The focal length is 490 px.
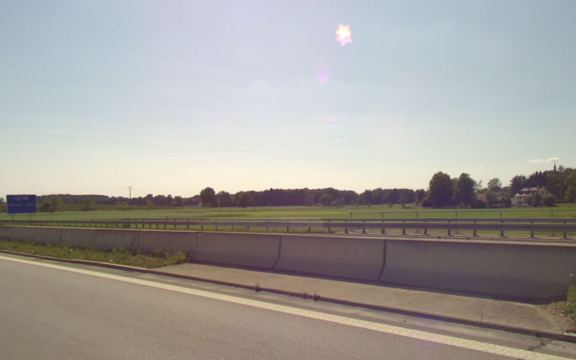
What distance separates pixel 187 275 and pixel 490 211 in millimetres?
15679

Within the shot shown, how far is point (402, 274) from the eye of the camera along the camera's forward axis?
27.9 ft

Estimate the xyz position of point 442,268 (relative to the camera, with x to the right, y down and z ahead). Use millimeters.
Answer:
(2622, 1458, 8022)

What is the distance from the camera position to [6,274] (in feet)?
45.2

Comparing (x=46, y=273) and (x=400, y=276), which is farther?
(x=46, y=273)

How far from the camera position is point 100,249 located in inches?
721

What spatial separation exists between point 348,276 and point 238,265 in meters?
3.58

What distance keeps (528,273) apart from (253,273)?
6.09m

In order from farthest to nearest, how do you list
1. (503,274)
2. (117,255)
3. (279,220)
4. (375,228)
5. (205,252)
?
(279,220), (375,228), (117,255), (205,252), (503,274)

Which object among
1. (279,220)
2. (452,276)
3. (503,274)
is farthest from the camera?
(279,220)

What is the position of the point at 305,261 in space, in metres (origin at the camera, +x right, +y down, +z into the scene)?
(0.40, 1.70, 10.48)

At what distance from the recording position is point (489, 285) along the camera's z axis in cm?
729

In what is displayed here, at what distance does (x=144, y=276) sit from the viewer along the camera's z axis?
1226 cm

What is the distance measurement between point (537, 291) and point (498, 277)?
2.19 ft

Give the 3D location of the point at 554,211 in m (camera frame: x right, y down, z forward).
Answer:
(11.39, 1.29, 19.71)

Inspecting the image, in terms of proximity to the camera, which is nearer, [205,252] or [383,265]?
[383,265]

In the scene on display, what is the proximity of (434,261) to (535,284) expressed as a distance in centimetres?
181

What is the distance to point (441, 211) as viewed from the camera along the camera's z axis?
23795 millimetres

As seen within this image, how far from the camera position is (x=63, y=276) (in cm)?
1285

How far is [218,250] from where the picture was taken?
13002 millimetres

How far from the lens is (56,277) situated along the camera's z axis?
41.5ft

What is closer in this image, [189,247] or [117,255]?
[189,247]

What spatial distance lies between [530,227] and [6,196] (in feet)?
250
